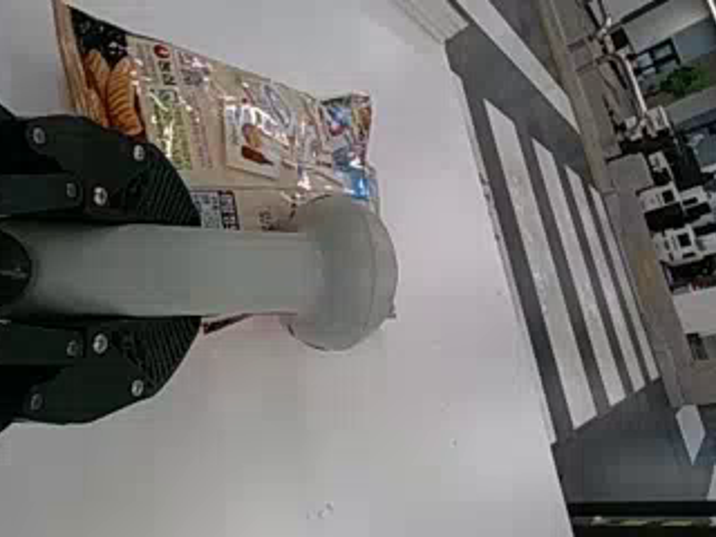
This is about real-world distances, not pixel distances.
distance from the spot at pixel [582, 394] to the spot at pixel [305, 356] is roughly 130.9 in
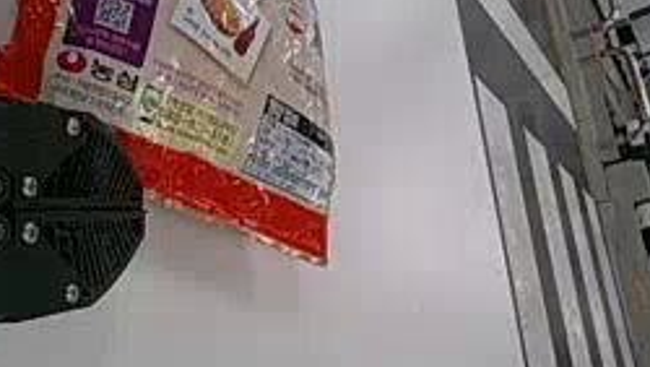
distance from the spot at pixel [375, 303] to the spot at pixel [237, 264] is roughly 4.9 in
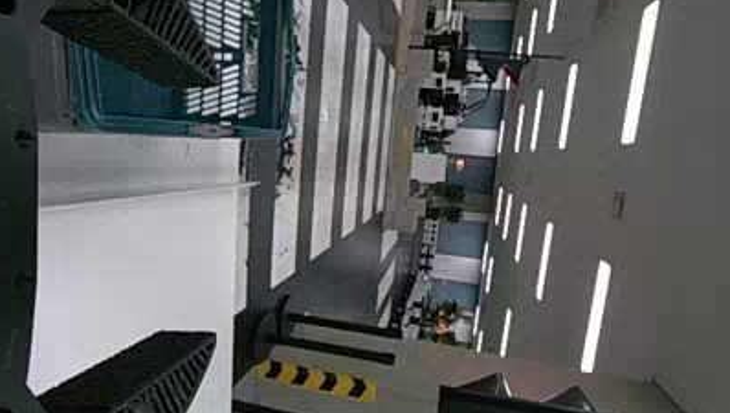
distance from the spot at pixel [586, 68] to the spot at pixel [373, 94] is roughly 116.9 in
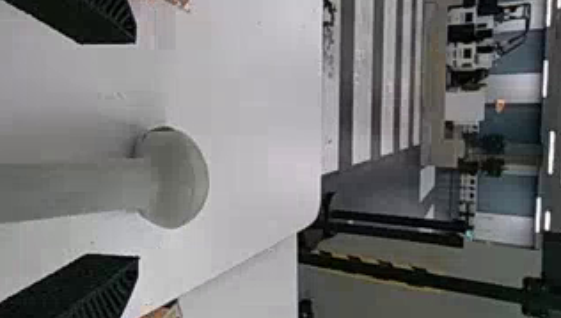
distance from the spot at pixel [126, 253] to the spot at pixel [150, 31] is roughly 6.8 in
